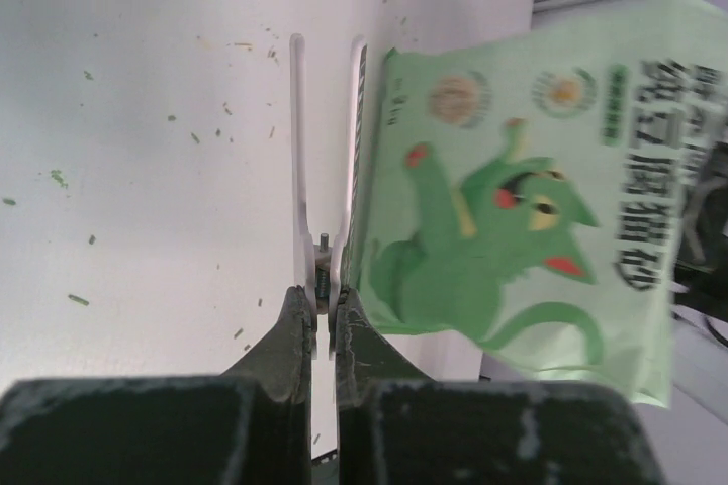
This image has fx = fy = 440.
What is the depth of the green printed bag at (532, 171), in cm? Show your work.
Actual size ≈ 21.6 cm
Endpoints: (379, 137), (682, 204)
Apparent size = sqrt((682 - 379)^2 + (204 - 137)^2) = 310 px
Distance = focal length * actual size / apparent size = 440 * 21.6 / 310 = 30.7 cm
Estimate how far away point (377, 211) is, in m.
0.363
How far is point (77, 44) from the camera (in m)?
0.196
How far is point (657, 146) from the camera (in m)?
0.258
